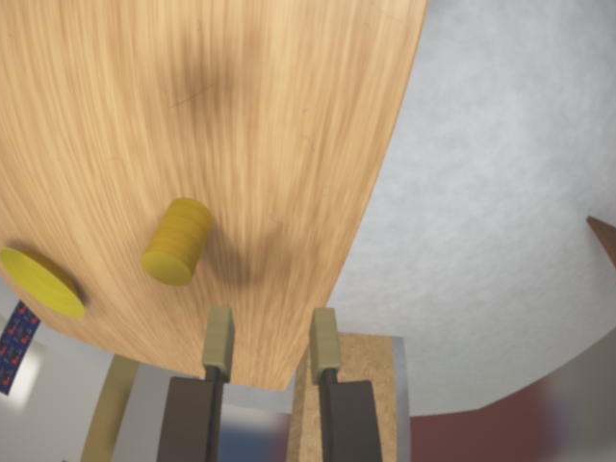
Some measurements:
I want to know how far the cylinder at (177, 243) is from the plate at (42, 280). (in centimetres) Number only.
33.3
The cylinder at (177, 243) or the plate at (42, 280): which one is nearer the camera?
cylinder
Which object, the point at (248, 206) or the point at (542, 211), has more distance to the camera?
point at (542, 211)
If I drew a straight line from the point at (98, 50) to the point at (183, 218), how long would it be (centimetres)? Number only.
11.7
Estimate the camera's range to the point at (559, 151). (in centimetres) Number only.
78.8
The point at (423, 351) or the point at (49, 111): which one is nearer the camera?
point at (49, 111)
What depth would a depth sensor at the camera report for the point at (98, 50) (centimetres)? Number only.
10.9
